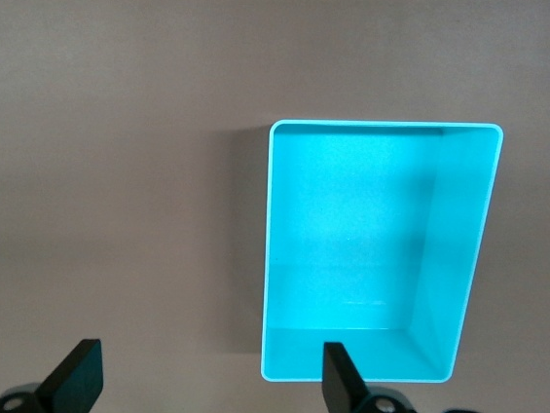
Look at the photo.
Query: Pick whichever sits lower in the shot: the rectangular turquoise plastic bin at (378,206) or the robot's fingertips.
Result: The robot's fingertips are lower in the shot.
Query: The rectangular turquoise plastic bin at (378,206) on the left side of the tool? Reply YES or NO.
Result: NO.
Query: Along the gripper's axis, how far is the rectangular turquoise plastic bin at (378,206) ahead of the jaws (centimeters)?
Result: About 34.4 cm along the axis.
